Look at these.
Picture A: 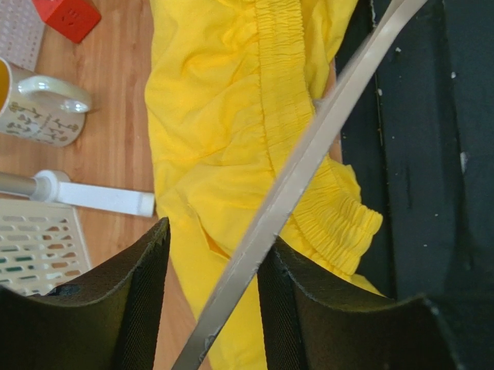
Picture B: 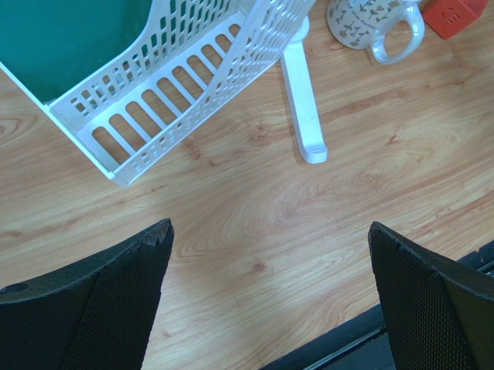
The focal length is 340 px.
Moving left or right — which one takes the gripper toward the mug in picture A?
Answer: left
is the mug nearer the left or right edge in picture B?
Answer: right
